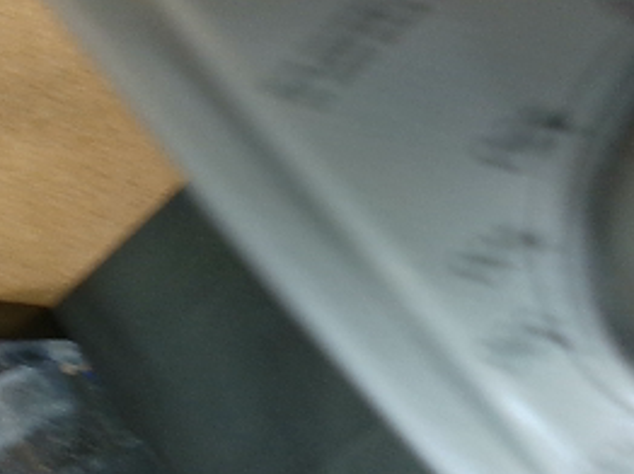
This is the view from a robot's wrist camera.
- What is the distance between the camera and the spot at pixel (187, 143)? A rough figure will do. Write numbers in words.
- Three inches.
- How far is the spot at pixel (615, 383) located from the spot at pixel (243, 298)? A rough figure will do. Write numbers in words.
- Sixteen inches.
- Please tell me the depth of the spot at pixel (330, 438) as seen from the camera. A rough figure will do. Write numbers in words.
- Eighteen inches.
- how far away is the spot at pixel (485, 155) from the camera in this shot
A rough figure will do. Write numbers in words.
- Two inches.
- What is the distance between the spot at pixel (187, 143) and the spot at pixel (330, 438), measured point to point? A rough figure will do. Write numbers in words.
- Sixteen inches.
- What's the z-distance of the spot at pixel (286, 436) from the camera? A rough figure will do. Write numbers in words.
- Eighteen inches.
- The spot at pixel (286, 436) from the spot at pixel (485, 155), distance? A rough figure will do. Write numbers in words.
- Seventeen inches.
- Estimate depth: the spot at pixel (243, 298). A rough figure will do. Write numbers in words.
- Eighteen inches.
